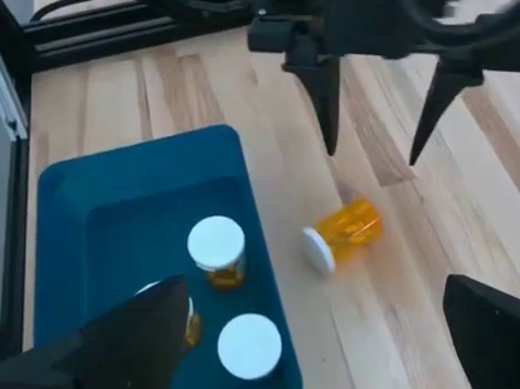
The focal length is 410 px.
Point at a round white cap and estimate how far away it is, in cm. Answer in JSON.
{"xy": [249, 341], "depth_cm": 28.6}
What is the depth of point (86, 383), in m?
0.060
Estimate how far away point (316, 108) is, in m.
0.302
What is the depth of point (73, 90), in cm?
51.5
